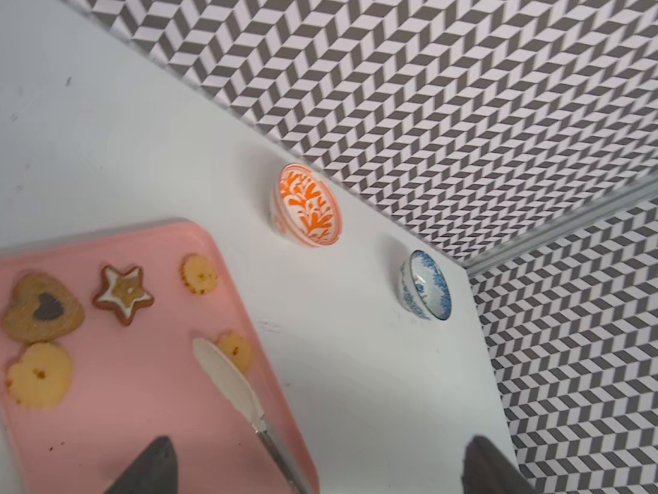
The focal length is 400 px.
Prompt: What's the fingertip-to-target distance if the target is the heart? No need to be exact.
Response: ~29cm

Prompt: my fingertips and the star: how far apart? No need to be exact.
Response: ~31cm

